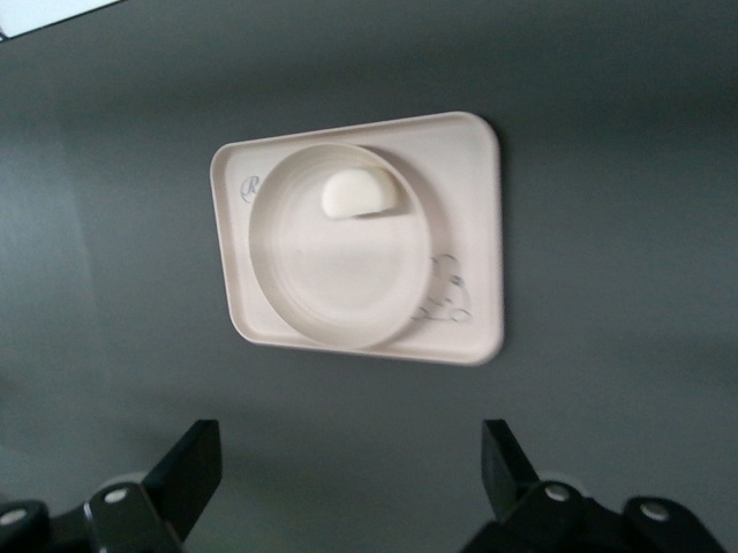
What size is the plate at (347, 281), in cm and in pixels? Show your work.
Physical size: about 20.4 cm
Opposite edges: (340, 143), (340, 348)
Apparent size = 348 - 143 = 205 px
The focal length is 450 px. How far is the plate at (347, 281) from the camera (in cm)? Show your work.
Distance from the camera = focal length * physical size / apparent size = 450 * 20.4 / 205 = 44.8 cm
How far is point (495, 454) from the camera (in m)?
0.13
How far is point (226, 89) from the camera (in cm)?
45.7
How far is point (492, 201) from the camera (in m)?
0.37
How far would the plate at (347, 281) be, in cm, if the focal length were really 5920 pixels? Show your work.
Distance from the camera = focal length * physical size / apparent size = 5920 * 20.4 / 205 = 589.1 cm
